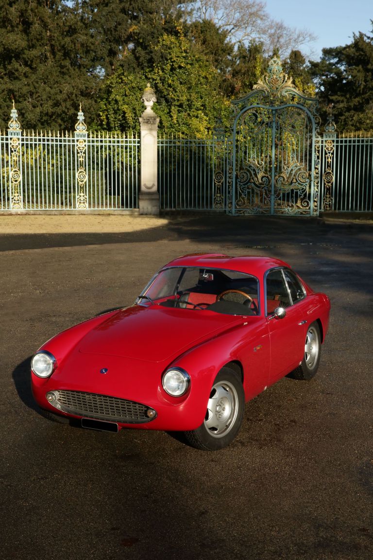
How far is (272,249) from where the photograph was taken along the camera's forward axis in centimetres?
1694

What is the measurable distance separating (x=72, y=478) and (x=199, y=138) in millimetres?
30072

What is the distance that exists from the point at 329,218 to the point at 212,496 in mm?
22667

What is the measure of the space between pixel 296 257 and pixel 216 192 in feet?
41.8

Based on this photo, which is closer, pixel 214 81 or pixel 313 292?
pixel 313 292

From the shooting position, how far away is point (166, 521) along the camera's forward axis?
3.85 m

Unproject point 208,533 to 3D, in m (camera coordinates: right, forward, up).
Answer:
(0.12, 3.71, -1.41)

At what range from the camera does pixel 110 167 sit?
1330 inches

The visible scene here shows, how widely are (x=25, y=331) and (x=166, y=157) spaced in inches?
970

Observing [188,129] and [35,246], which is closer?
[35,246]

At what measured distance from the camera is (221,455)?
4.84 metres

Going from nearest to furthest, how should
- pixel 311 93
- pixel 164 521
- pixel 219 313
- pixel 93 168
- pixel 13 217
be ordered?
pixel 164 521 < pixel 219 313 < pixel 13 217 < pixel 93 168 < pixel 311 93

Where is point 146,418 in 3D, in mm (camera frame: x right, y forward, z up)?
(-275, 4629, -960)

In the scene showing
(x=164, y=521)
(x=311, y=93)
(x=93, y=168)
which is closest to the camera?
(x=164, y=521)

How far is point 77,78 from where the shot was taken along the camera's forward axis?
38.4m

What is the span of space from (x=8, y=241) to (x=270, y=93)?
12.8m

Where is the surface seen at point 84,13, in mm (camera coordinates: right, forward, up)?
(-6081, 39625, 15845)

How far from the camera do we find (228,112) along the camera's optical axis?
35.3 meters

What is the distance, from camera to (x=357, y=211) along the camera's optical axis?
26016mm

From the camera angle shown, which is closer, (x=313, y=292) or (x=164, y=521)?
(x=164, y=521)

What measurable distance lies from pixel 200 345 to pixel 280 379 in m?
2.04

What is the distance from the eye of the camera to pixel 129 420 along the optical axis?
466cm

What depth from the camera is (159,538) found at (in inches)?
144
